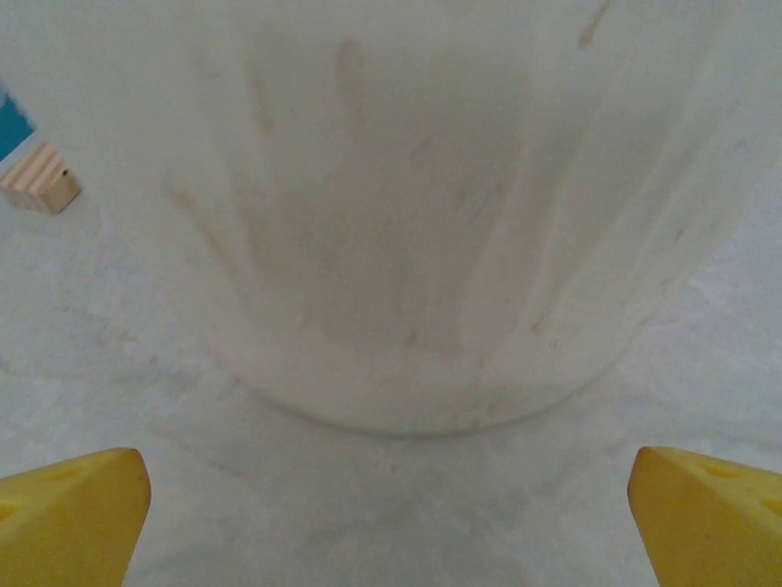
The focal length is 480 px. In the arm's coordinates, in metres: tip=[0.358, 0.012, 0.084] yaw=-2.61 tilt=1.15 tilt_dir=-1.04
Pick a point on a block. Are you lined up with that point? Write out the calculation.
Block: at (40, 184)
Spot straight below the gripper: (386, 551)
Gap right in the picture ~ -0.168 m
Gap up in the picture ~ 0.159 m
Picture right, in the arm's axes = (cos(yaw), sin(yaw)) = (cos(-2.61), sin(-2.61)) = (-0.862, -0.507)
Picture up, in the arm's axes = (-sin(yaw), cos(yaw)) = (0.507, -0.862)
Move = gap right * picture right + gap up * picture up = -0.168 * (-0.862, -0.507) + 0.159 * (0.507, -0.862) = (0.225, -0.052) m
Goal = tip + move = (0.358, 0.012) + (0.225, -0.052) = (0.583, -0.040) m
Length of the move = sqrt(0.225**2 + (-0.052)**2) = 0.231 m
Lined up (within 0.02 m)? 0.231 >= 0.02, so no
